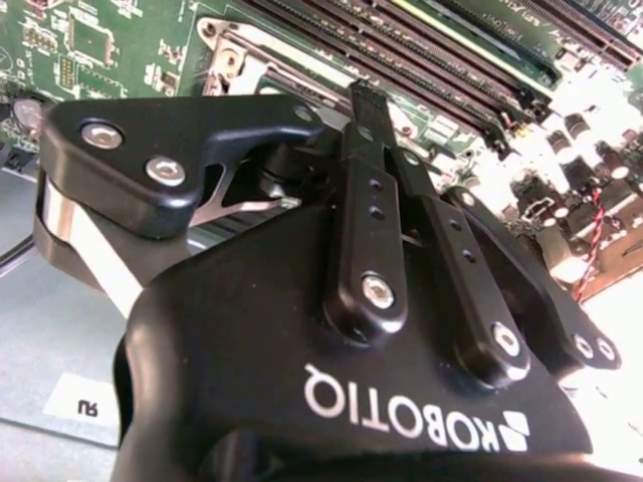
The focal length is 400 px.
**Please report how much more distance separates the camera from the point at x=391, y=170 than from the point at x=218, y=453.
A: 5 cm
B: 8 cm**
B

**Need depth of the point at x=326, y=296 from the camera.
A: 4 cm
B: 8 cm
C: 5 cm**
B

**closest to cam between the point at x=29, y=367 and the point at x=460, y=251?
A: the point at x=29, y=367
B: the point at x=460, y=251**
B

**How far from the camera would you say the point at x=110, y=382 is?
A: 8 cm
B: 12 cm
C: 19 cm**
C

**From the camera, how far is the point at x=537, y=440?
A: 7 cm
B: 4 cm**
A

